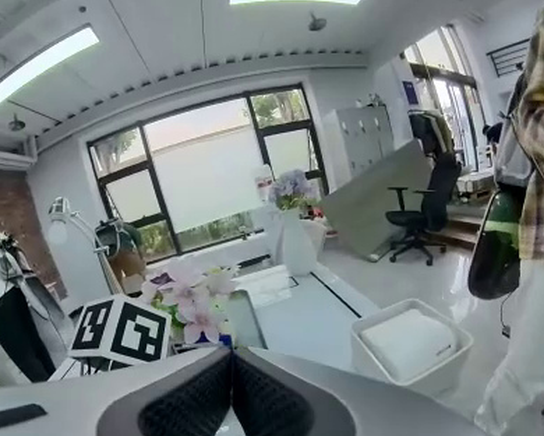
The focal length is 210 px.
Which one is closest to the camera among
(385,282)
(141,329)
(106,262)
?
(141,329)

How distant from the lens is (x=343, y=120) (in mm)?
2766

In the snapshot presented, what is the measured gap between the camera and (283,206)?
601 mm

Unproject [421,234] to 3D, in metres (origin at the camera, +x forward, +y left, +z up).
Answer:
(2.285, -1.777, -0.144)

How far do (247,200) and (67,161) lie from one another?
285.7 centimetres

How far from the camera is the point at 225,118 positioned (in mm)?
3061

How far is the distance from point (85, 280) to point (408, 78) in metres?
6.731

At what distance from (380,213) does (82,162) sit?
163.15 inches

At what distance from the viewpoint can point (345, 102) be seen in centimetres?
323.1

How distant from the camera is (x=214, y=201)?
309.6 cm

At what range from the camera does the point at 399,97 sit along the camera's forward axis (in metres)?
3.461

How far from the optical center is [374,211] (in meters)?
2.577

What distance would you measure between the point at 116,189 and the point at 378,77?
4778 mm

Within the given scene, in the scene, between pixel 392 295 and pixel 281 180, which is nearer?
pixel 281 180

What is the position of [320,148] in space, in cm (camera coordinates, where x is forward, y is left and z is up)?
(341.6, -78.8, 112.1)

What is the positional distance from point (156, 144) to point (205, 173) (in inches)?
34.39

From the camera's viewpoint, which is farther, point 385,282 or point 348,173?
point 348,173

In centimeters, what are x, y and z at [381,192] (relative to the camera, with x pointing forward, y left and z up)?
(265.9, -141.8, 35.3)

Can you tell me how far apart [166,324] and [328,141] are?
10.796 ft

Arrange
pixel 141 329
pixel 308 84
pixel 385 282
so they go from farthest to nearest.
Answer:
pixel 308 84
pixel 385 282
pixel 141 329

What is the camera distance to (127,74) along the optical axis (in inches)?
78.51

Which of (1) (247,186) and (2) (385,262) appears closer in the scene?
(2) (385,262)

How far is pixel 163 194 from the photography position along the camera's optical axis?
2902 millimetres
